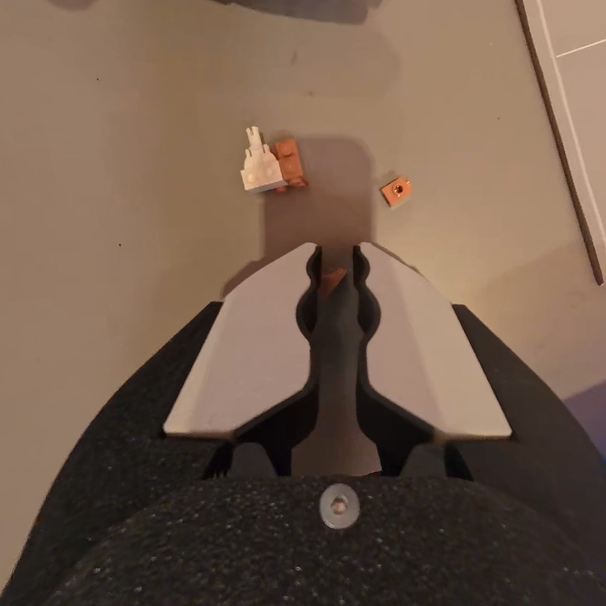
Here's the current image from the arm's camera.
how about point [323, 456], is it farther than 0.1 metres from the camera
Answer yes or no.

yes

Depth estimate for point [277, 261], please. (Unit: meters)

0.114 metres

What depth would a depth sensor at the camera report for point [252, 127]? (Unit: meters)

0.133 metres

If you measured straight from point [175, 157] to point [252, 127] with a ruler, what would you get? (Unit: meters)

0.044 metres

